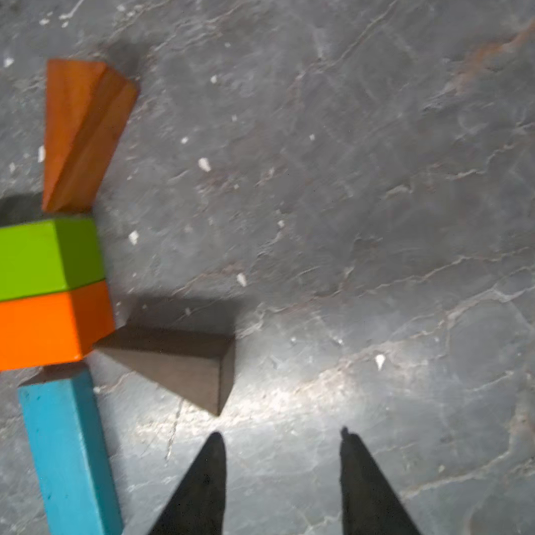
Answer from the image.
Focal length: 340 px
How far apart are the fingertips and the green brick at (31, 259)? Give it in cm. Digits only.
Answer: 13.2
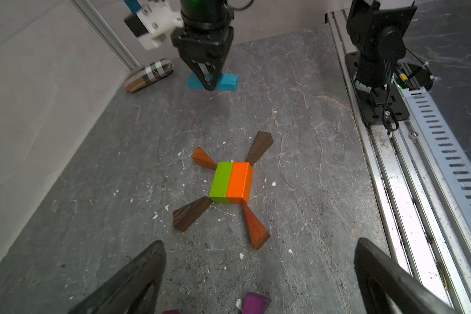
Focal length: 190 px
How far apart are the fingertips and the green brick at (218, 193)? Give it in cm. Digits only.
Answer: 22.4
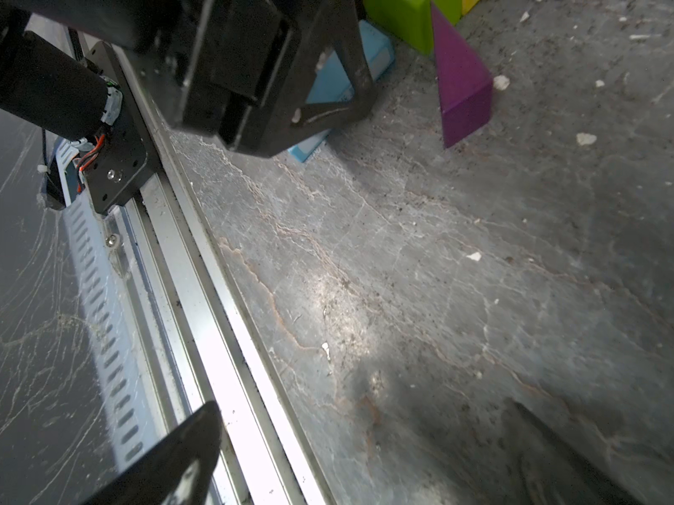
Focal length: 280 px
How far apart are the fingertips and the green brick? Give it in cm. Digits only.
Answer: 19.1
